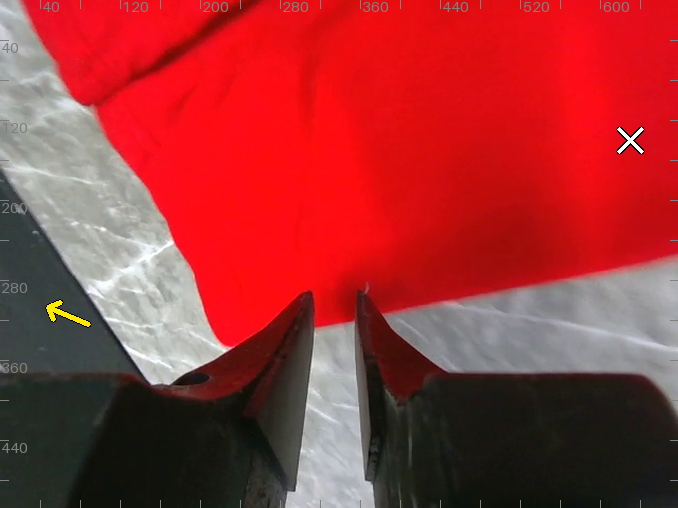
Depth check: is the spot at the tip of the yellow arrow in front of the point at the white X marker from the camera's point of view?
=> no
